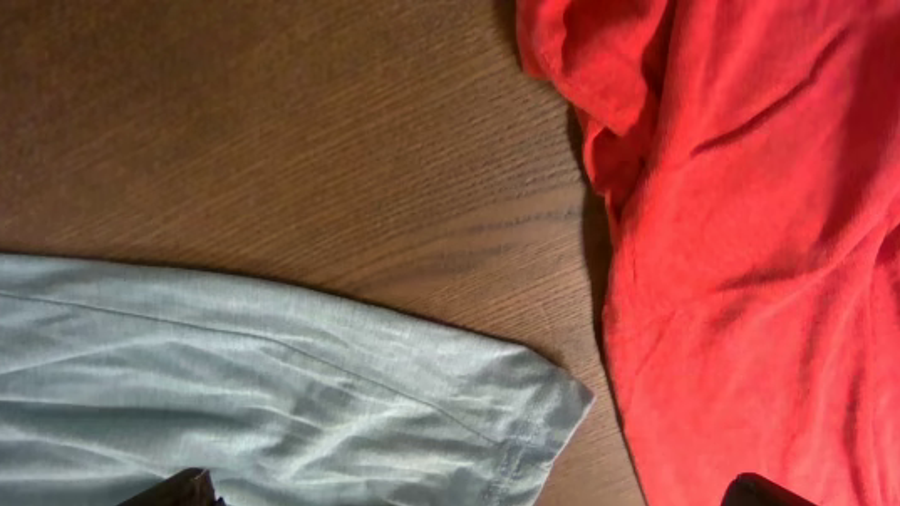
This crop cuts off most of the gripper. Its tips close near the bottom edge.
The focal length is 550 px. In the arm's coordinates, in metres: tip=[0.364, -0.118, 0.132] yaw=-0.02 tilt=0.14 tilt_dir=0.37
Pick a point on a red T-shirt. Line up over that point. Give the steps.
Red T-shirt: pixel (796, 123)
Spot straight below the gripper: (428, 262)
Error right in the image ~ 0.142 m
Error up in the image ~ 0.056 m
Image right, in the arm's axes = (cos(yaw), sin(yaw)) = (cos(-0.02), sin(-0.02)) = (1.000, -0.020)
Image up, in the arm's axes = (-sin(yaw), cos(yaw)) = (0.020, 1.000)
Move = error right * image right + error up * image up = 0.142 * (1.000, -0.020) + 0.056 * (0.020, 1.000) = (0.143, 0.053) m
Goal = tip + move = (0.364, -0.118) + (0.143, 0.053) = (0.507, -0.065) m
Distance to move = sqrt(0.143**2 + 0.053**2) = 0.153 m
Lined up to begin with (within 0.02 m)? 0.153 >= 0.02, so no
